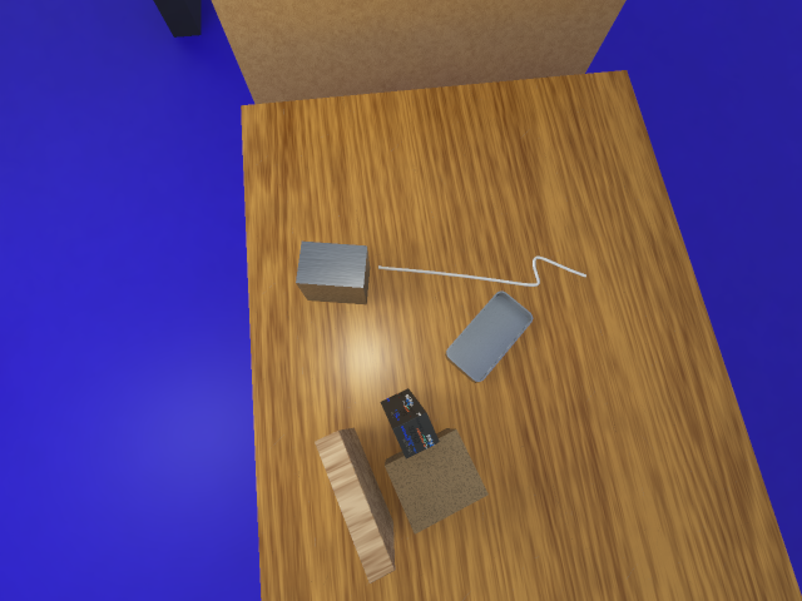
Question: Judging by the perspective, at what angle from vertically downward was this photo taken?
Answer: 16°

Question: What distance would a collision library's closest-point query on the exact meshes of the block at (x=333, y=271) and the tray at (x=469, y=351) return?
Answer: 153 mm

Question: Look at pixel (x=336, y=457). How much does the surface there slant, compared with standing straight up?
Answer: 90°

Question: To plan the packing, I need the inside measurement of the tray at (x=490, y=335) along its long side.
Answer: 143 mm

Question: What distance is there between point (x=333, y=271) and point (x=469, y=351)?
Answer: 255 mm

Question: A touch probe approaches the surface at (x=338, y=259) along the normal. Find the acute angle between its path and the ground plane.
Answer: 90°

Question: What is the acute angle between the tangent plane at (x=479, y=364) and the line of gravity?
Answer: 89°

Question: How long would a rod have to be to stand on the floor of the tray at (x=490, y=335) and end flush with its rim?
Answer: 17 mm

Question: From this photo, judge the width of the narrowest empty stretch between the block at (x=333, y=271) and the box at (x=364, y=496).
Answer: 199 mm

